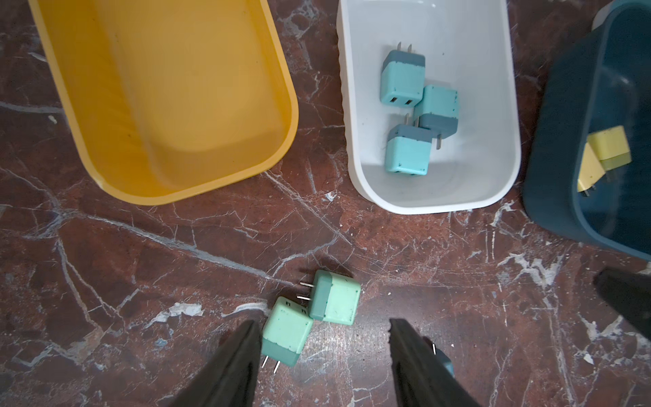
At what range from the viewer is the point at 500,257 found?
0.924 ft

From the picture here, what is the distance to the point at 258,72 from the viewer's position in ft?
0.799

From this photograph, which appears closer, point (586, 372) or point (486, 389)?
point (486, 389)

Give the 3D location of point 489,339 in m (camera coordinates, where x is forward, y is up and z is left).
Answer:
(0.276, -0.155, -0.200)

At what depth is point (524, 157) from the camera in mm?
292

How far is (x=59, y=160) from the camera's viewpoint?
0.718 ft

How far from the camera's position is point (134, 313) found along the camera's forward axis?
22.3 cm

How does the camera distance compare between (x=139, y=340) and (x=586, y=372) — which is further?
(x=586, y=372)

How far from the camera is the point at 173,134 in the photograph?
0.755ft

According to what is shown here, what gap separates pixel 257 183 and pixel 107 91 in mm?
148

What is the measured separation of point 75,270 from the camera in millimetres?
218

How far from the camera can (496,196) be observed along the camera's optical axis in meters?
0.209

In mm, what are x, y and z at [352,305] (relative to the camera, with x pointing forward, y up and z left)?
(228, -96, -29)

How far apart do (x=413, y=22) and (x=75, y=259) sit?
43.1cm

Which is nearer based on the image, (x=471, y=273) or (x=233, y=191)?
(x=233, y=191)

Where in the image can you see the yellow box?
(285, 106)

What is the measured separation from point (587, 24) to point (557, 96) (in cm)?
15.0

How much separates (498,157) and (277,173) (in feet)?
0.729
